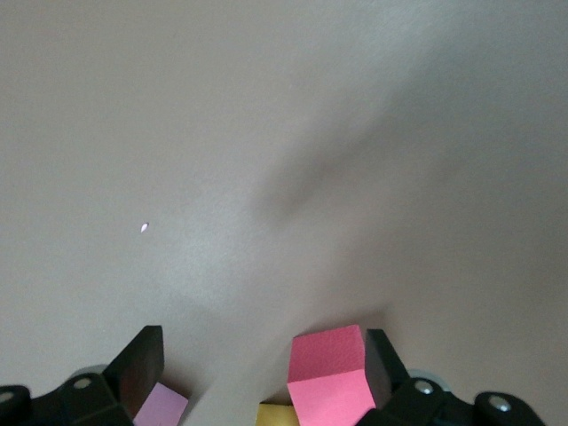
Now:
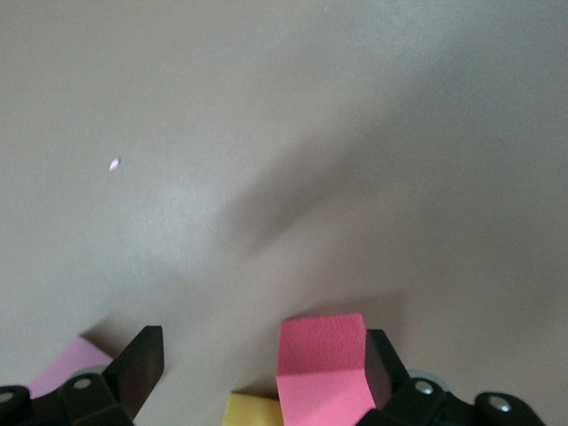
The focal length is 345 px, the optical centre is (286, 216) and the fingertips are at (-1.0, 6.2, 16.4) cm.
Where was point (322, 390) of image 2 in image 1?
[327, 393]
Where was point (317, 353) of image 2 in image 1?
[321, 361]
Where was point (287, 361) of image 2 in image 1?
[296, 370]
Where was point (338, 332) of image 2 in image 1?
[339, 342]
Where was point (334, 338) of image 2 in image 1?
[335, 347]
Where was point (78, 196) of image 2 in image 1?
[119, 256]
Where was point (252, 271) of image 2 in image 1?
[263, 298]
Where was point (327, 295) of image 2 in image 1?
[327, 312]
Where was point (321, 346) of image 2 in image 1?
[325, 354]
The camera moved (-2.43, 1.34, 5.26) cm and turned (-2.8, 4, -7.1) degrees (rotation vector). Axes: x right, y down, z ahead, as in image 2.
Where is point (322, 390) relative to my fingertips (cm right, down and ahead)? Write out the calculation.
In image 1: (327, 393)
Lens distortion: small
Without the rotation = (327, 393) rotated by (2.8, -4, 7.1) degrees = (282, 374)
Parallax in x = 282 - 322 = -40 px
Pixels from centre = 282 - 286 = -4 px
Depth = (focal length * move right - pixels from centre * move ahead) / parallax = (345 * (-2.43) - (-4) * 5.26) / (-40) = (-838.35 - (-21.04)) / (-40) = -817.31 / (-40) = 20.4 cm
Right of the camera = (x - centre x) * depth / focal length = (322 - 286) * 20.4 / 345 = 2.1 cm
Down from the camera = (y - centre y) * depth / focal length = (390 - 216) * 20.4 / 345 = 10.3 cm
Offset = (right, down, depth) - fingertips = (2.1, 10.3, 20.4) - (-1.0, 6.2, 16.4) = (3.1, 4.1, 4.0) cm
Between the fingers? no
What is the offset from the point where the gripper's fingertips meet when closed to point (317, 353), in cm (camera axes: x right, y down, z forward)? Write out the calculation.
In image 1: (321, 361)
Lens distortion: small
Without the rotation = (321, 361) rotated by (2.8, -4, 7.1) degrees = (280, 343)
Parallax in x = 280 - 317 = -37 px
Pixels from centre = 280 - 286 = -6 px
Depth = (focal length * move right - pixels from centre * move ahead) / parallax = (345 * (-2.43) - (-6) * 5.26) / (-37) = (-838.35 - (-31.56)) / (-37) = -806.79 / (-37) = 21.8 cm
Right of the camera = (x - centre x) * depth / focal length = (317 - 286) * 21.8 / 345 = 2.0 cm
Down from the camera = (y - centre y) * depth / focal length = (353 - 216) * 21.8 / 345 = 8.7 cm
Offset = (right, down, depth) - fingertips = (2.0, 8.7, 21.8) - (-1.0, 6.2, 16.4) = (3.0, 2.5, 5.4) cm
Between the fingers? no
